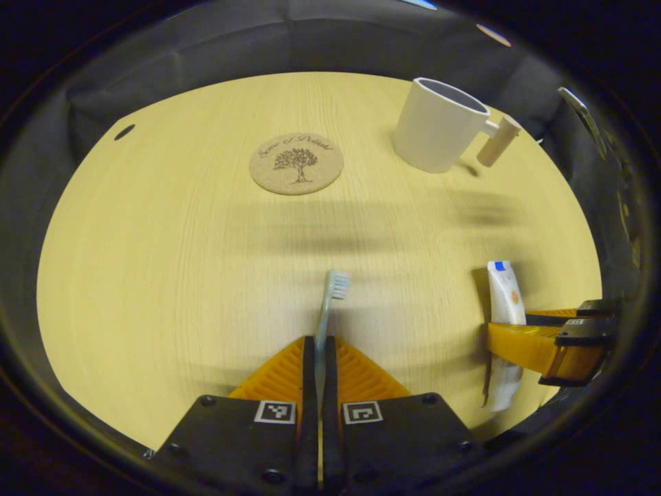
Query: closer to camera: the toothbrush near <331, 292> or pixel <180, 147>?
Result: The toothbrush near <331, 292>.
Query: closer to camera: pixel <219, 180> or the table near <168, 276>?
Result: The table near <168, 276>.
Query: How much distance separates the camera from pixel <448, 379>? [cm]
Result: 12.7 centimetres.
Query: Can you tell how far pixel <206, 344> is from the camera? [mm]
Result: 125 millimetres.
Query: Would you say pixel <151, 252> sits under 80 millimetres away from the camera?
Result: Nope.
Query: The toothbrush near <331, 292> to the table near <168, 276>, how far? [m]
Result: 0.132 metres.
